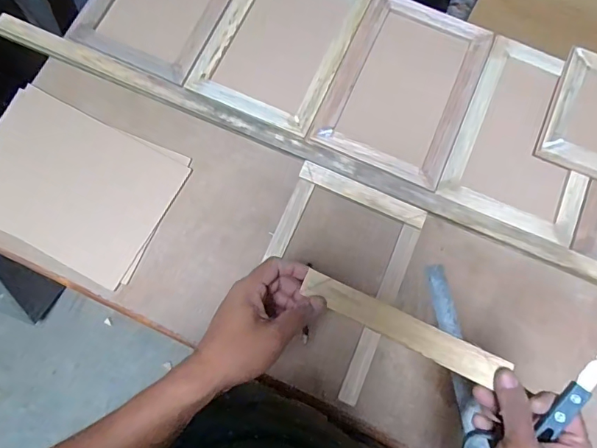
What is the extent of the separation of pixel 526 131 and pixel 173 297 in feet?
2.066

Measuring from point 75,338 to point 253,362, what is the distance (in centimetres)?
115.1

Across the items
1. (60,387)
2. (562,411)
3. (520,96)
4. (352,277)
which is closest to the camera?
(562,411)

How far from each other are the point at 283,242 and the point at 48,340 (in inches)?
41.19

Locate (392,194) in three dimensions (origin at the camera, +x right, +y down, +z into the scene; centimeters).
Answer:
(13.7, -4.2, 66.1)

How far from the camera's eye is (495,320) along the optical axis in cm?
64.9

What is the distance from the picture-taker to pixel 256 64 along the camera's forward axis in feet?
2.376

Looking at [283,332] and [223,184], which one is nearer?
[283,332]

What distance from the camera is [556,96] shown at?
0.712m

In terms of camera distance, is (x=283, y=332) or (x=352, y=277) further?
(x=352, y=277)

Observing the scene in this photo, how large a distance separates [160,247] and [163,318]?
0.104 m

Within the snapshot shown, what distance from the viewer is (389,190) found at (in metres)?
0.662

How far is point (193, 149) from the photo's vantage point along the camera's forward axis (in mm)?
700

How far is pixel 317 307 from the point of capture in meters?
0.446

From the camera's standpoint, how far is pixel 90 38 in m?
0.731

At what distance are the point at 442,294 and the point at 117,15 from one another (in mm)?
686

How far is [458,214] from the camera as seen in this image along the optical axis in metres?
0.673

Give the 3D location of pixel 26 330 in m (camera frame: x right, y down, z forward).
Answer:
(-0.807, 0.316, 1.344)

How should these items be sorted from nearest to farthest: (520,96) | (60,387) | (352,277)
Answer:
(352,277) → (520,96) → (60,387)

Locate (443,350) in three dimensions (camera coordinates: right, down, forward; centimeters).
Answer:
(13.6, 11.8, 42.5)

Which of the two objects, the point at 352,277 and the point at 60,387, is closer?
the point at 352,277

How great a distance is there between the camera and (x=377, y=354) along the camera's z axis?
0.633m

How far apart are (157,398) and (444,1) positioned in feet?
3.033
